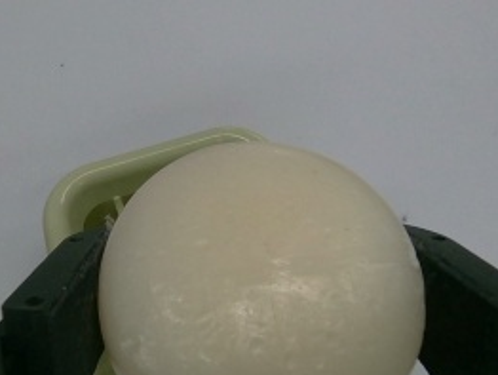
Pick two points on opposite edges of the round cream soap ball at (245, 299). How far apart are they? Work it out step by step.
Real size ~ 6.0 cm
Endpoints: (99, 299), (422, 299)
Size in pixels = 422 - 99 = 323 px
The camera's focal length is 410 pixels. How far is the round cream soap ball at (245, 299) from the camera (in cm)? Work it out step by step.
Depth = focal length * real size / size in pixels = 410 * 6.0 / 323 = 7.6 cm
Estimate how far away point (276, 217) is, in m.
0.07
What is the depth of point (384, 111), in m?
0.20
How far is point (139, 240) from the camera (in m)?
0.08
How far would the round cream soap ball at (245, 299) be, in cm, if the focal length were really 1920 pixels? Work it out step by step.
Depth = focal length * real size / size in pixels = 1920 * 6.0 / 323 = 35.7 cm
